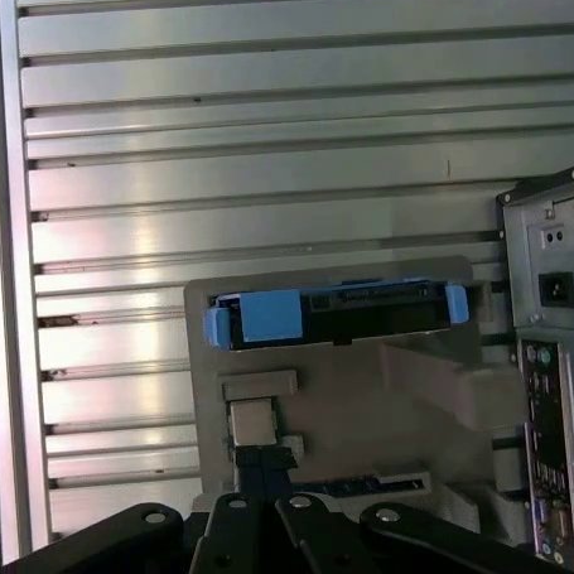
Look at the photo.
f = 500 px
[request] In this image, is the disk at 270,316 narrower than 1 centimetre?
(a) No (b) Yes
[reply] a
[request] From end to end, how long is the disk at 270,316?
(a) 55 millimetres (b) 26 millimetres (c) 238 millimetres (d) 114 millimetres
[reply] d
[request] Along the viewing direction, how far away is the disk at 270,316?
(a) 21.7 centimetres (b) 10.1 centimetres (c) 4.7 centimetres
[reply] a
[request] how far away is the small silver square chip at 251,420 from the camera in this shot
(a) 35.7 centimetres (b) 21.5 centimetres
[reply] a
